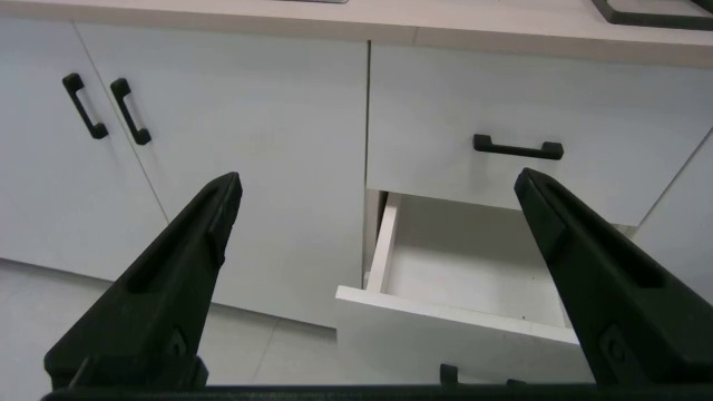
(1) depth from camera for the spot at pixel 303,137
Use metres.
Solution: The depth is 0.508 metres.
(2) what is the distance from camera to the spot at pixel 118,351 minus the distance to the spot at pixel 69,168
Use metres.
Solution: I'd say -0.600 metres.
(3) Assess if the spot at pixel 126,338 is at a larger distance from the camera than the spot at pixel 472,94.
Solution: nope
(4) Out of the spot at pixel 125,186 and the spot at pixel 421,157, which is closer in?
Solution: The spot at pixel 421,157 is closer.
